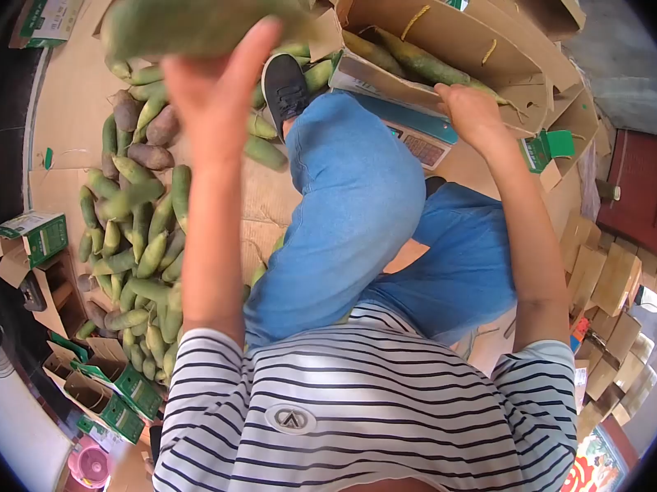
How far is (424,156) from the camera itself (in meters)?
0.603

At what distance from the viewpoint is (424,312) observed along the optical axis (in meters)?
0.390

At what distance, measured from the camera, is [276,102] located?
481 mm

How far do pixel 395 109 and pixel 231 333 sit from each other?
54.8cm

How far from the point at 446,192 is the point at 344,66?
0.341 meters

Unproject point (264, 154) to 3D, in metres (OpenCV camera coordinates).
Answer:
(-0.155, -0.222, 0.569)

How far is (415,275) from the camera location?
42.4 cm

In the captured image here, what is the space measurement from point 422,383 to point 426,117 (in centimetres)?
55.4

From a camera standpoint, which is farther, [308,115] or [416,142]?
[416,142]

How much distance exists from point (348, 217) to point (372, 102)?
0.425 meters

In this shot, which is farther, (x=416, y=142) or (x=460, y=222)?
(x=416, y=142)

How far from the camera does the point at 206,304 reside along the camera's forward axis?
0.252 metres

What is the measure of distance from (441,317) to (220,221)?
1.160 ft

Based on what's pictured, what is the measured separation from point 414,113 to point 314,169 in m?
0.411

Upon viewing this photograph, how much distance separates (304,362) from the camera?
22.9cm

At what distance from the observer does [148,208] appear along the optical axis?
58.7 cm

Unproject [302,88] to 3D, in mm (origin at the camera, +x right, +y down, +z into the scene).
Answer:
(-55, -343, 473)

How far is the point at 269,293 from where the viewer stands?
0.324 meters

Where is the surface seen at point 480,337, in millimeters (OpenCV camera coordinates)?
(642, 391, 876)

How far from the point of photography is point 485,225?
0.340 meters
